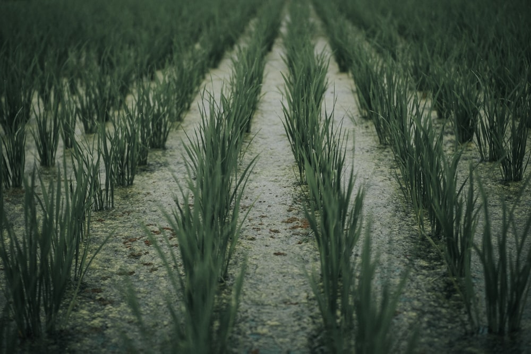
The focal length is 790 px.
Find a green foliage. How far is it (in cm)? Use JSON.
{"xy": [125, 147], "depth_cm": 416.5}
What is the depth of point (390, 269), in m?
3.401
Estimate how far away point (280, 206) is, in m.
4.031
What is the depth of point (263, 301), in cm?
327.4
